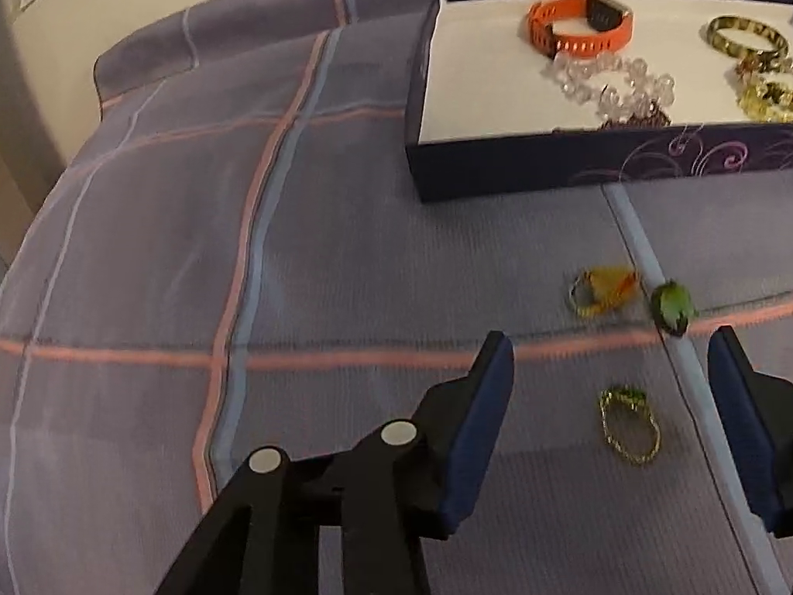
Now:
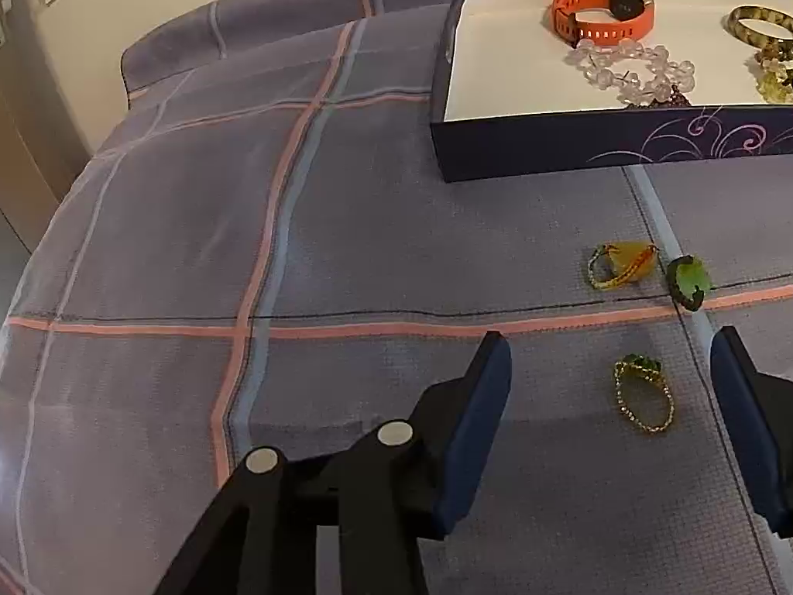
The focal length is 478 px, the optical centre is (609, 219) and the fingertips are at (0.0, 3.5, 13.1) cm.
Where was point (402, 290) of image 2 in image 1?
[380, 318]
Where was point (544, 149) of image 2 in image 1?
[522, 169]
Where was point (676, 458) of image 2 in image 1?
[664, 487]
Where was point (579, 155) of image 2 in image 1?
[558, 174]
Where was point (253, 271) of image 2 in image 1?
[228, 296]
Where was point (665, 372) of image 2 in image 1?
[651, 401]
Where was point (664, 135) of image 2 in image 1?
[645, 154]
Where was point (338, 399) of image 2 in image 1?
[320, 431]
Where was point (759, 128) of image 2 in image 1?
[740, 145]
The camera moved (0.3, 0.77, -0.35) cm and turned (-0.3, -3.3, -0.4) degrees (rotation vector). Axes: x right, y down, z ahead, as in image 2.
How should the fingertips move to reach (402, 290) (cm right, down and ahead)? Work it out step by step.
Same point in image 1: (380, 318)
Lens distortion: too large to triangulate
Estimated depth ≈ 16.1 cm
Right of the camera ≈ -7.5 cm
Down from the camera ≈ 2.6 cm
From the fingertips = (right, down, depth) − fingertips = (-7.5, 2.6, 16.1) − (0.0, 3.5, 13.1) = (-7.5, -0.9, 3.0) cm
Would the fingertips close on that exact spot? no
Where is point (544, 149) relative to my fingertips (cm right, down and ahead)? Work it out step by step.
Same point in image 1: (522, 169)
Lens distortion: small
Corrected for the turn = (522, 169) rotated by (0.3, 3.3, 0.4) degrees = (550, 166)
Parallax in y = 166 − 149 = 17 px
Pixels from centre = 166 − 219 = -53 px
Depth = (focal length × move down − pixels from centre × move ahead) ÷ parallax = (478 × 0.77 − (-53) × (-0.35)) ÷ 17 = (368.06 − 18.55) ÷ 17 = 349.51 ÷ 17 = 20.6 cm
Right of the camera = (x − centre x) × depth ÷ focal length = (544 − 609) × 20.6 ÷ 478 = -2.8 cm
Down from the camera = (y − centre y) × depth ÷ focal length = (149 − 219) × 20.6 ÷ 478 = -3.0 cm
From the fingertips = (right, down, depth) − fingertips = (-2.8, -3.0, 20.6) − (0.0, 3.5, 13.1) = (-2.8, -6.5, 7.5) cm
Would the fingertips close on that exact spot? no
